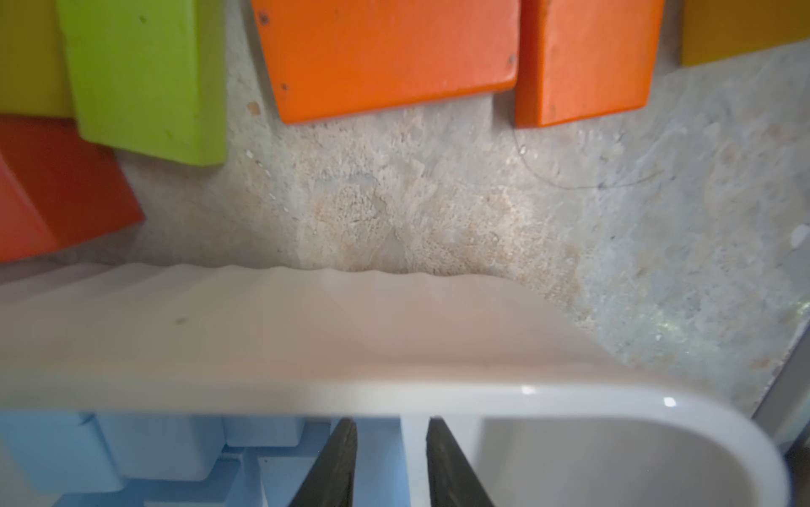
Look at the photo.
Query: In the picture, if the orange block at <393, 57> slid a little to the left, would the sideways gap between the orange block at <393, 57> and the green block at <148, 80> widen?
Result: No.
Query: In the camera image, which way should you move to go from the orange block at <393, 57> toward the green block at <148, 80>, left or right?
Result: Left.
